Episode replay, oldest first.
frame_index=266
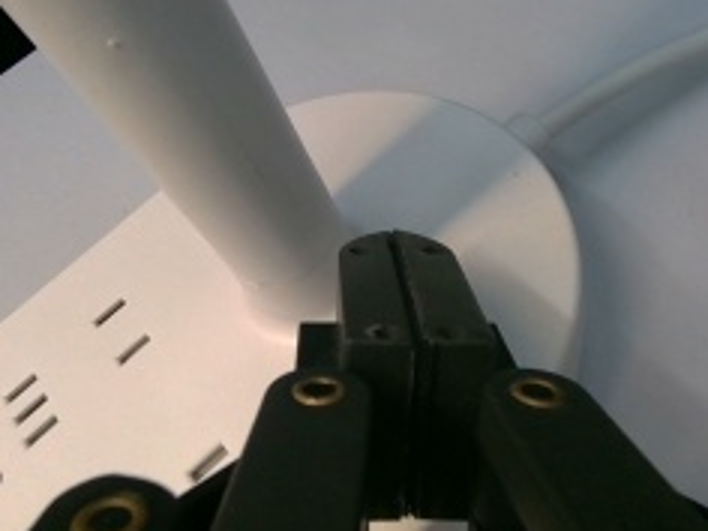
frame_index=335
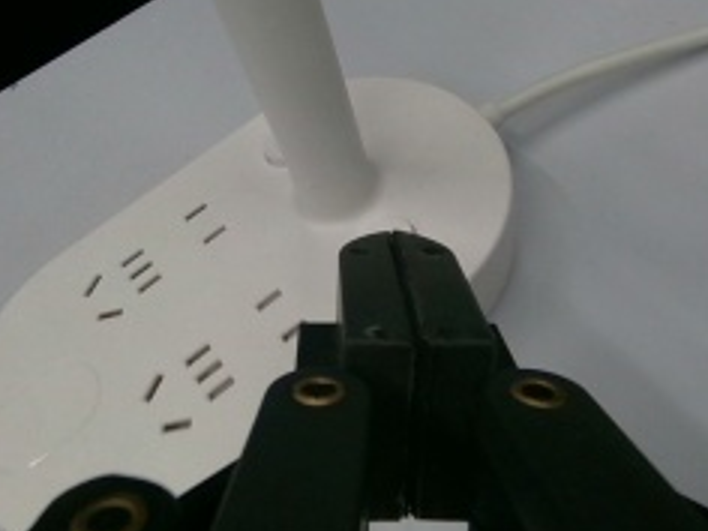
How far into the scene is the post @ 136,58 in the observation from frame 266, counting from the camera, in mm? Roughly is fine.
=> around 73 mm
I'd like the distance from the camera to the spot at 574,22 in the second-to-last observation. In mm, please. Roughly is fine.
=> around 191 mm
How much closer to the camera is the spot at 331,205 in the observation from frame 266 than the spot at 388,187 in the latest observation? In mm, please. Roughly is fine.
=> 90 mm
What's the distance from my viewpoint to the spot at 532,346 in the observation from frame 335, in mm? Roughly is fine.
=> around 193 mm
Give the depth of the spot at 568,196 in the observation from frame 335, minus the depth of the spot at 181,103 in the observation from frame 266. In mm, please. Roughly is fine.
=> 137 mm
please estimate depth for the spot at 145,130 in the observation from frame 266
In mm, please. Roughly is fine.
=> around 83 mm
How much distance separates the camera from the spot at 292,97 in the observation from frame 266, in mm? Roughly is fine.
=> around 211 mm
